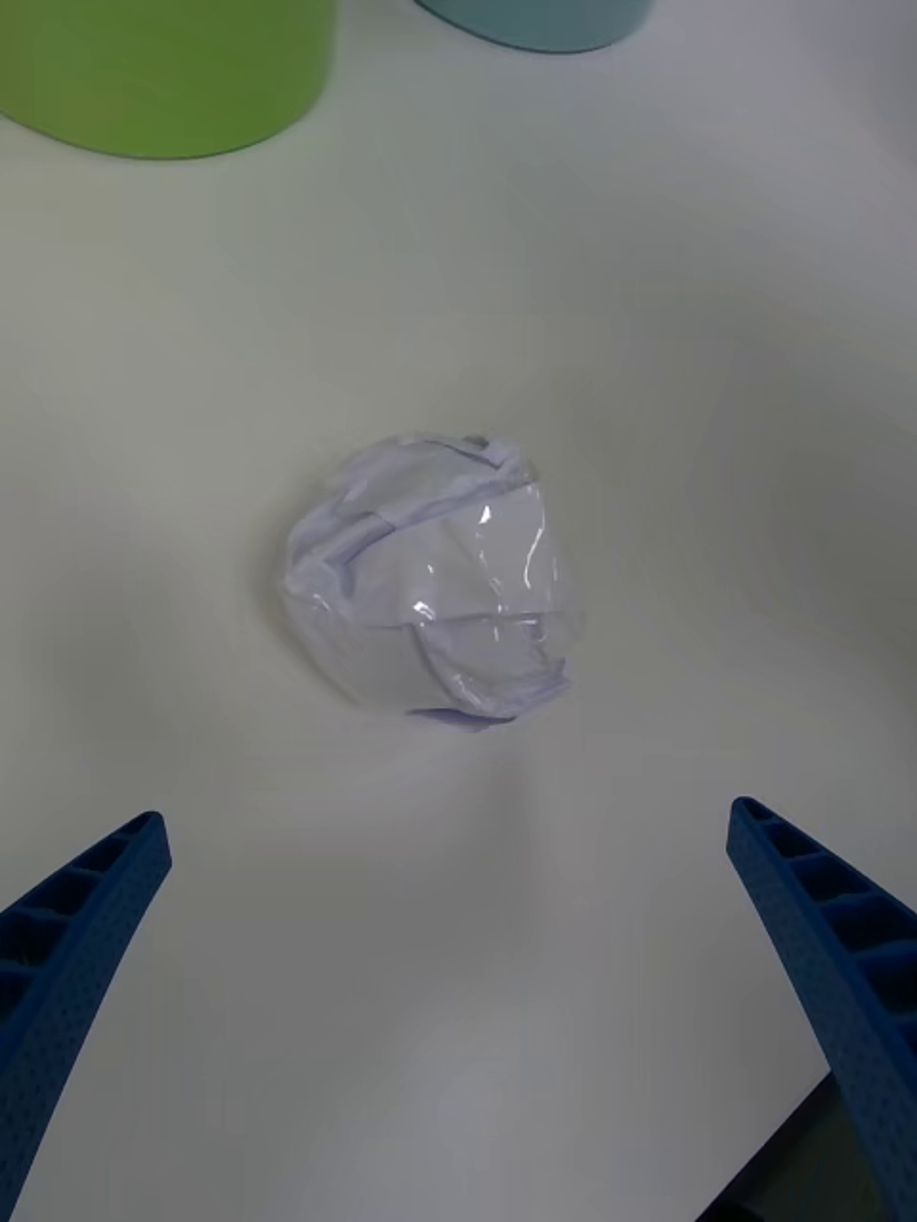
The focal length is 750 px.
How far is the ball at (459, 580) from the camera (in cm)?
18.1
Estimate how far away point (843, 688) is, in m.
0.268
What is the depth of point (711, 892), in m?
0.235
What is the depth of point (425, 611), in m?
0.173
